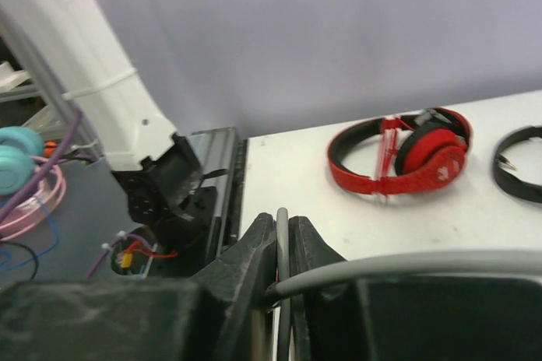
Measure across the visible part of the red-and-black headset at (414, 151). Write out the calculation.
Physical span ≈ 18.9 cm
Edges: (330, 167), (469, 142)
Span in pixels = √((469 - 330)² + (167 - 142)²) = 141 px
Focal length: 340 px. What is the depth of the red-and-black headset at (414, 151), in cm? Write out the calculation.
Depth = focal length · physical span / span in pixels = 340 · 18.9 / 141 = 45.6 cm
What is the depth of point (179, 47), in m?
0.59
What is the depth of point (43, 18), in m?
0.27
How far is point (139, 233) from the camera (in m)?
0.48
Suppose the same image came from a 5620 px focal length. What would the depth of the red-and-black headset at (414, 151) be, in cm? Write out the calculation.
Depth = focal length · physical span / span in pixels = 5620 · 18.9 / 141 = 753.3 cm
